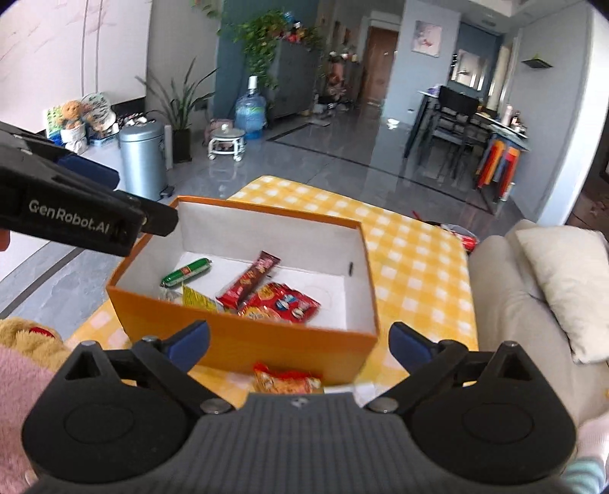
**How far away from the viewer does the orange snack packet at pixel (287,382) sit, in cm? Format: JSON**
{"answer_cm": 27.9}

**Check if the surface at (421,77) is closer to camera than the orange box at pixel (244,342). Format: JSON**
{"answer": false}

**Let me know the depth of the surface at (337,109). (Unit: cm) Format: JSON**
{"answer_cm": 423.1}

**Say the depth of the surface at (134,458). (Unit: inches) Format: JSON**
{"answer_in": 1.4}

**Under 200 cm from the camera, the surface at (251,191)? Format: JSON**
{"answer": true}

